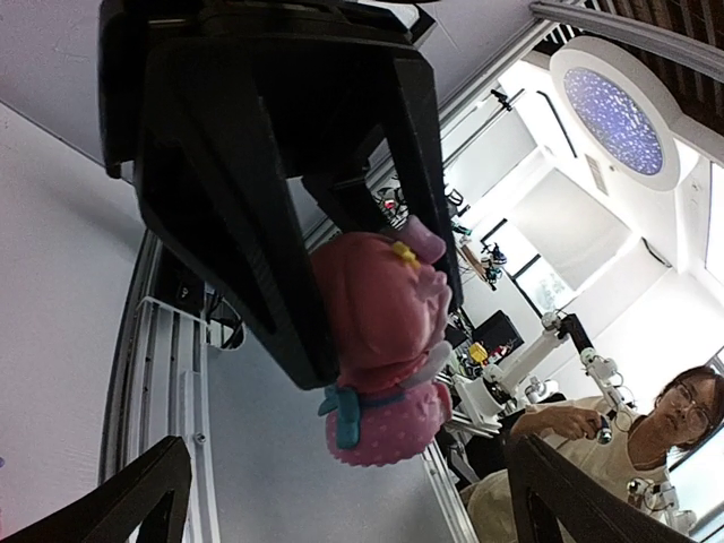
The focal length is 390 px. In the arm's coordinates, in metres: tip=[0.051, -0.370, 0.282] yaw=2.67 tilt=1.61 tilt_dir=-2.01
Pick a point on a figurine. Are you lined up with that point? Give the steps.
Figurine: pixel (379, 341)
Spot straight below the gripper: (350, 464)
Error right in the picture ≈ -0.023 m, ignoring height (the point only appears right of the landing spot because of the viewpoint)
Error up in the picture ≈ -0.001 m
Picture right, in the arm's axes = (cos(yaw), sin(yaw)) = (cos(2.67), sin(2.67)) = (-0.891, 0.454)
Picture up, in the arm's axes = (-sin(yaw), cos(yaw)) = (-0.454, -0.891)
Move = error right × picture right + error up × picture up = -0.023 × (-0.891, 0.454) + (-0.001) × (-0.454, -0.891) = (0.021, -0.010) m
Goal = tip + move = (0.051, -0.370) + (0.021, -0.010) = (0.072, -0.380) m
Distance to move = √(0.021² + (-0.010)²) = 0.023 m
Lined up (within 0.02 m)? 0.023 ≥ 0.02, so no
